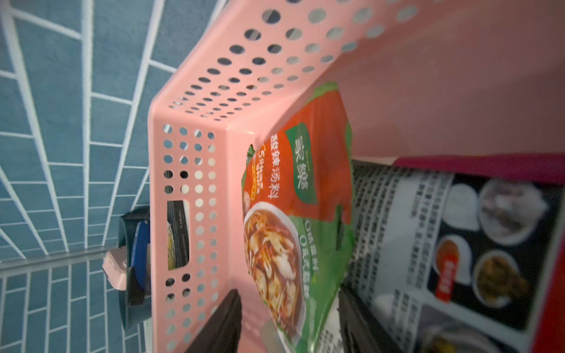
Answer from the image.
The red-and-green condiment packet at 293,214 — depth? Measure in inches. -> 4.4 inches
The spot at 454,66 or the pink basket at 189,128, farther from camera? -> The pink basket at 189,128
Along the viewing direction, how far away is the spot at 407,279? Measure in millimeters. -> 75 millimeters
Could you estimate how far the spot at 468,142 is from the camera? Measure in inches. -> 3.7 inches
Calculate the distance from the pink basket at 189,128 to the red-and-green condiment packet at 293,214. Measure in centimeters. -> 17.6 centimeters
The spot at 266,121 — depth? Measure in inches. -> 8.0 inches
